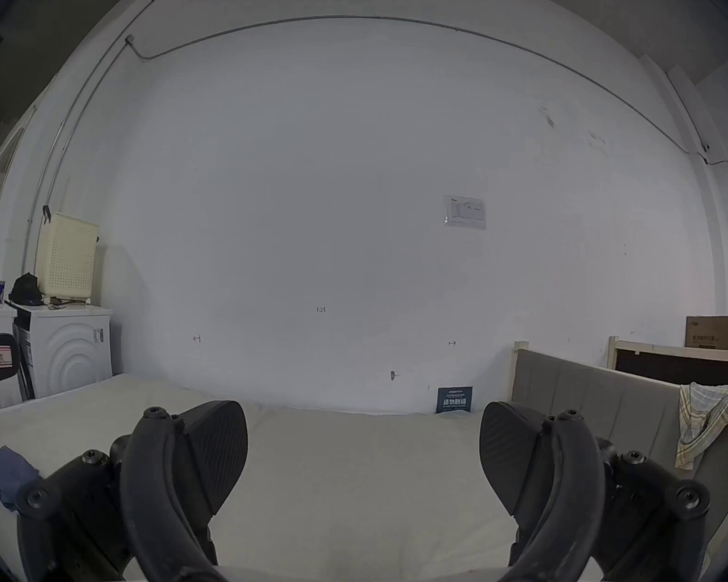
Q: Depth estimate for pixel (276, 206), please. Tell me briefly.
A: Close to 120.0 cm.
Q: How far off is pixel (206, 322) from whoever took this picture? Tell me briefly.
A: Close to 115.8 cm.
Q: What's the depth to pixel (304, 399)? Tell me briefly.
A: 113.8 cm.
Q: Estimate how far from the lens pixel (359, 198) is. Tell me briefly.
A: I'd estimate 120.7 cm.
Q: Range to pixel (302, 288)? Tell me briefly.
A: Around 117.8 cm.
